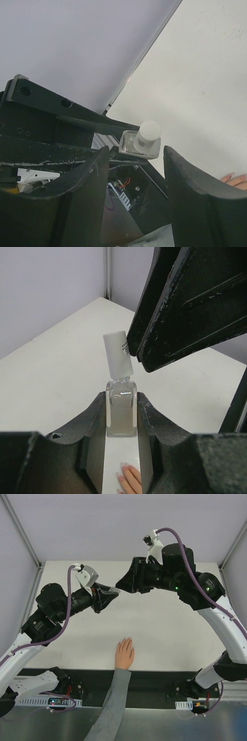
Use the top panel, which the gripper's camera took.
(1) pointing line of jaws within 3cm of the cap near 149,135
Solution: yes
